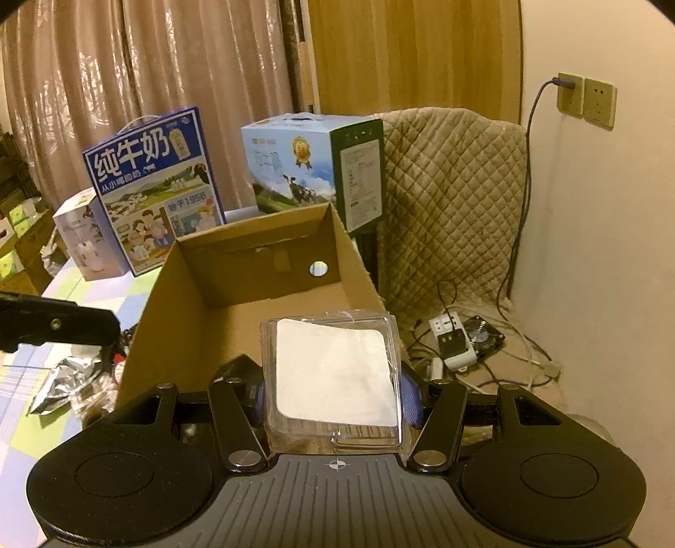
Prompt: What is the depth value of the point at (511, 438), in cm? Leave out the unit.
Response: 5.8

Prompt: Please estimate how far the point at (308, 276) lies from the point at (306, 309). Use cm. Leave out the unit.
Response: 4.7

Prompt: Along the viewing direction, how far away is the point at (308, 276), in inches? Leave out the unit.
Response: 17.6

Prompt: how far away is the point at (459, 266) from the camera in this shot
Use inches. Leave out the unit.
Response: 30.3

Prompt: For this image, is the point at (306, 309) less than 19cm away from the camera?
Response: Nope

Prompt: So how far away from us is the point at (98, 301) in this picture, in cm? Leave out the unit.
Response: 50.2

